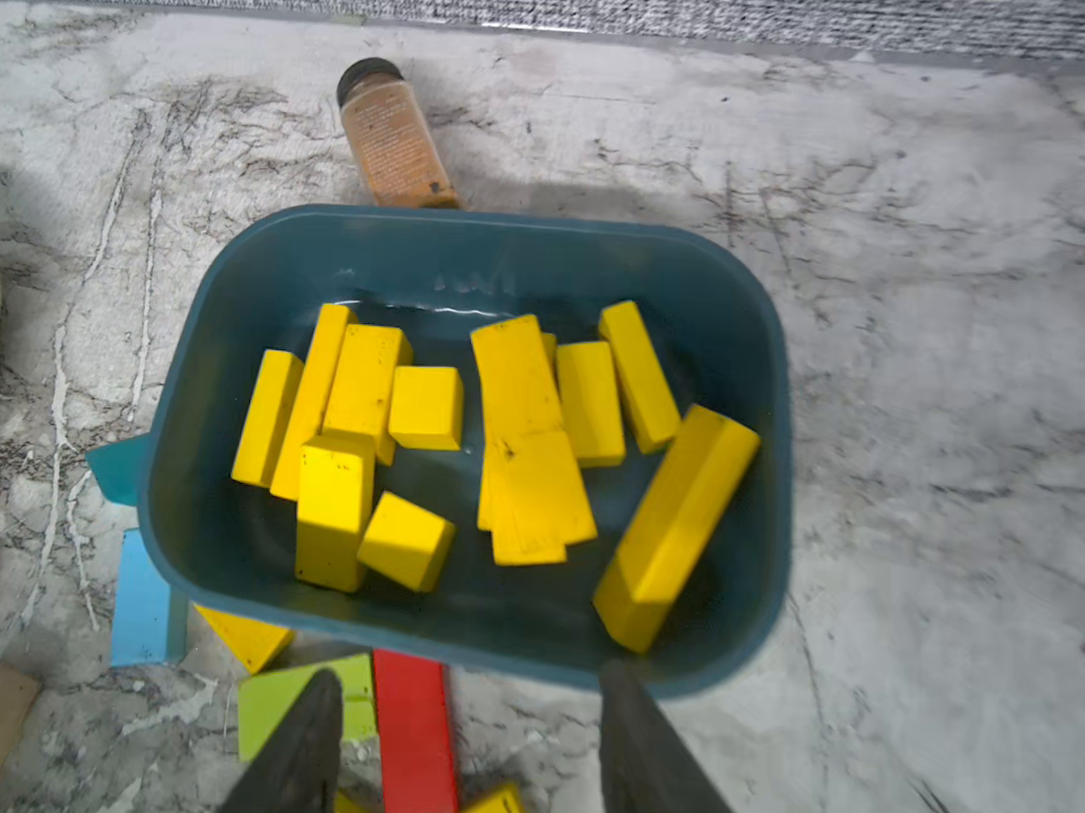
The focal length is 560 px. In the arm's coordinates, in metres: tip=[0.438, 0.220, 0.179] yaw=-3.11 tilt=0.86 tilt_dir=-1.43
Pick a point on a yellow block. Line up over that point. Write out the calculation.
Yellow block: pixel (277, 368)
Going straight down, the gripper lands at: (511, 669)
Gap right in the picture ≈ -0.112 m
Gap up in the picture ≈ 0.120 m
Picture right, in the arm's axes = (cos(yaw), sin(yaw)) = (cos(-3.11), sin(-3.11)) = (-1.000, -0.032)
Picture up, in the arm's axes = (-sin(yaw), cos(yaw)) = (0.032, -1.000)
Move = gap right × picture right + gap up × picture up = -0.112 × (-1.000, -0.032) + 0.120 × (0.032, -1.000) = (0.116, -0.116) m
Target = tip + move = (0.438, 0.220) + (0.116, -0.116) = (0.554, 0.104) m
Length of the move = √(0.116² + (-0.116)²) = 0.164 m
Lined up before the move (within 0.02 m)? 0.164 ≥ 0.02, so no
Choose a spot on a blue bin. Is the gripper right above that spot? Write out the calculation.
Blue bin: pixel (433, 275)
Going straight down, the gripper lands at: (511, 669)
Gap right in the picture ≈ -0.038 m
Gap up in the picture ≈ 0.164 m
Picture right, in the arm's axes = (cos(yaw), sin(yaw)) = (cos(-3.11), sin(-3.11)) = (-1.000, -0.032)
Picture up, in the arm's axes = (-sin(yaw), cos(yaw)) = (0.032, -1.000)
Move = gap right × picture right + gap up × picture up = -0.038 × (-1.000, -0.032) + 0.164 × (0.032, -1.000) = (0.043, -0.163) m
Target = tip + move = (0.438, 0.220) + (0.043, -0.163) = (0.481, 0.057) m
Length of the move = √(0.043² + (-0.163)²) = 0.169 m
Lined up (within 0.02 m)? 0.169 ≥ 0.02, so no
